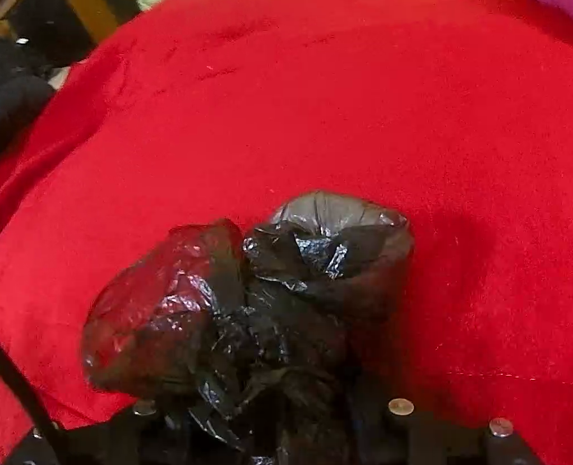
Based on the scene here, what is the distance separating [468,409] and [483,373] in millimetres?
14

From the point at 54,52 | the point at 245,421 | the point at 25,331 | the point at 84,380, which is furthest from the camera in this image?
the point at 54,52

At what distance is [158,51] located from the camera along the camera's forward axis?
0.436 meters

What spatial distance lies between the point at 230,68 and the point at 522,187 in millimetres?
334

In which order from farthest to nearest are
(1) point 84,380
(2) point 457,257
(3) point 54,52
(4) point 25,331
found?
(3) point 54,52
(4) point 25,331
(1) point 84,380
(2) point 457,257

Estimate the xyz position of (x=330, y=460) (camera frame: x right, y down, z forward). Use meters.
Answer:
(0.012, 0.057, 0.072)

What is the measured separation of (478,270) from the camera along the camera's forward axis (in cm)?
12.7

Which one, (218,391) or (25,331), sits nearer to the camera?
(218,391)

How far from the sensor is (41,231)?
11.60 inches

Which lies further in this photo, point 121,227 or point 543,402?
point 121,227

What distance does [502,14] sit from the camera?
0.286 m

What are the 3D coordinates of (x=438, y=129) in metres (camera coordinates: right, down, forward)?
(0.092, -0.063, 0.189)

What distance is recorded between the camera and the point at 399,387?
0.110m

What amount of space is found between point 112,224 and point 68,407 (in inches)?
5.63

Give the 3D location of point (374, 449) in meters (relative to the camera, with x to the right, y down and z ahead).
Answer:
(0.021, 0.048, 0.065)

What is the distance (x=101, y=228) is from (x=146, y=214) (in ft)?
0.158

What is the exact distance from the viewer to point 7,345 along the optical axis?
0.205 meters

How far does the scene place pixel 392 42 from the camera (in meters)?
0.282

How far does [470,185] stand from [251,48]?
0.330m

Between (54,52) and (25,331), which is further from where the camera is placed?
(54,52)

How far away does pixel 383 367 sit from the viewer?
0.117 m

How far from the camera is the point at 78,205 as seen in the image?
292 millimetres

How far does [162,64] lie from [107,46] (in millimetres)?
129
